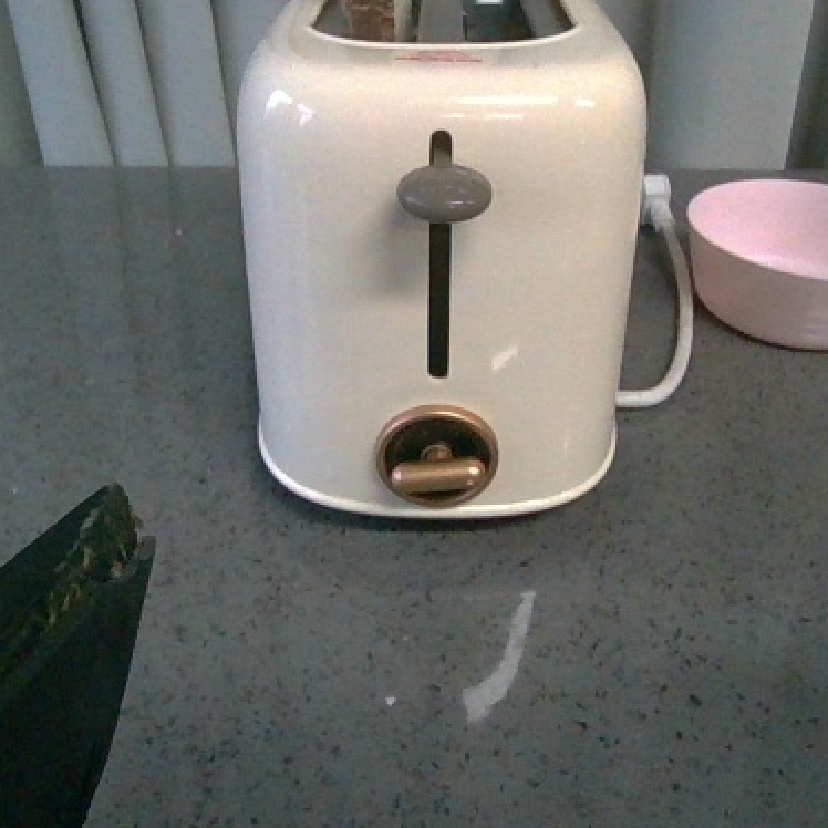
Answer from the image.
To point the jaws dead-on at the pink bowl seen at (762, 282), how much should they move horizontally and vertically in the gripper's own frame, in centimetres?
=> 15.1 centimetres to the right and 11.9 centimetres down
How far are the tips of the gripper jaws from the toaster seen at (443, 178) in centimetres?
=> ~13.1 centimetres
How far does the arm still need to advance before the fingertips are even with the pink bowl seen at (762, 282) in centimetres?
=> ~27.6 centimetres
